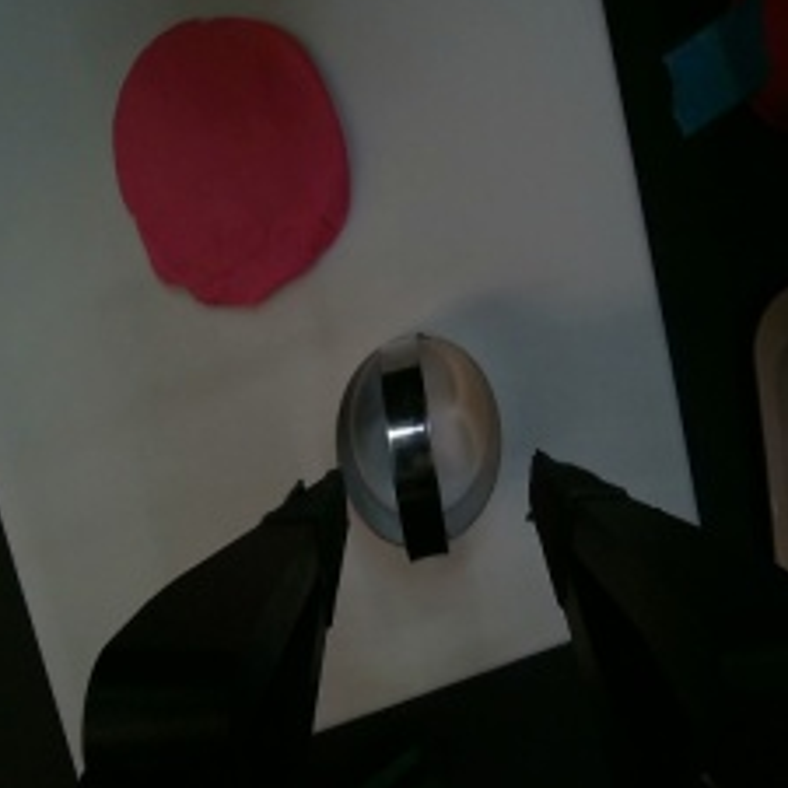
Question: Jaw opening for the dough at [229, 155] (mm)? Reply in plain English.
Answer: Measured across, the dough at [229, 155] comes to 82 mm.

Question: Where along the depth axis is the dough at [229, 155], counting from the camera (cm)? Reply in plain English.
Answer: The camera is separated from the dough at [229, 155] by 20.1 cm.

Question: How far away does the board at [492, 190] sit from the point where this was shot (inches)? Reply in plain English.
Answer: The board at [492, 190] has a depth from the camera of 8.0 in.

